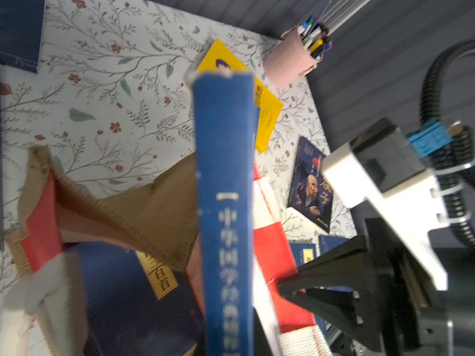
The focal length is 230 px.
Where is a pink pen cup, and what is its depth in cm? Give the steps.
Pixel: (289, 62)
Opposite edges: (265, 73), (305, 47)
Apparent size = sqrt((305 - 265)**2 + (73 - 47)**2) = 48 px
Real size ~ 11.0 cm
Depth = focal length * real size / apparent size = 230 * 11.0 / 48 = 52.7 cm
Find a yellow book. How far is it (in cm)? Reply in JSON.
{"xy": [220, 58], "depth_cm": 49.8}
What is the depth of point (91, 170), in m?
0.319
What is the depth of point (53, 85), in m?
0.314
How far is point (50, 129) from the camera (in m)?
0.301
